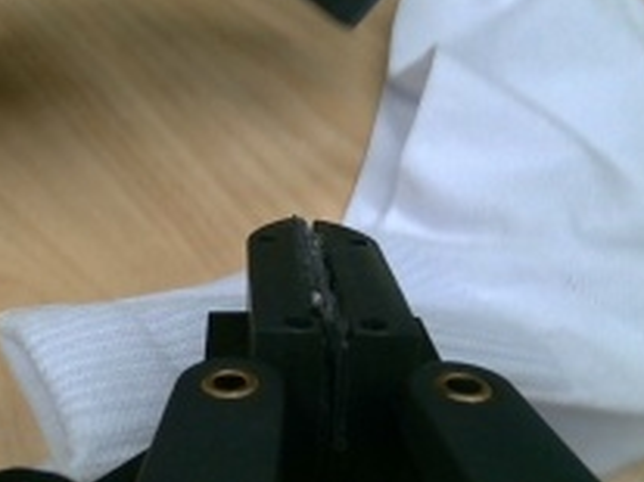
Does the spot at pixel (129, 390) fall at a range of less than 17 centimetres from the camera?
yes

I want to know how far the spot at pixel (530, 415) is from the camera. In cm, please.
The distance between the lens and the spot at pixel (530, 415) is 6.9 centimetres.

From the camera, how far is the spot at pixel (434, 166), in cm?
Seen from the camera, the spot at pixel (434, 166) lies at a depth of 19.1 centimetres.

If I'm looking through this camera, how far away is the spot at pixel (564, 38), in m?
From where the picture was taken, the spot at pixel (564, 38) is about 0.226 metres away.

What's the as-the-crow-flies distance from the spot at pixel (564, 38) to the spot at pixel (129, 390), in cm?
The direct distance between the spot at pixel (564, 38) and the spot at pixel (129, 390) works out to 17.8 centimetres.

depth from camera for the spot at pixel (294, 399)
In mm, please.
The spot at pixel (294, 399) is at a depth of 79 millimetres.

